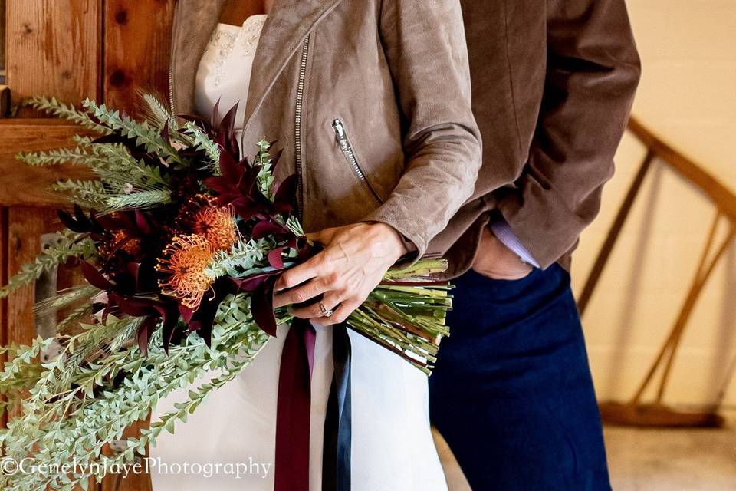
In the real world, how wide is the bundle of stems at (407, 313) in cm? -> Close to 11.5 cm.
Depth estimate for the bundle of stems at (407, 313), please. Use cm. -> 106.6 cm or so.
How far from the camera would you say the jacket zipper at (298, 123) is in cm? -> Estimated at 102.2 cm.
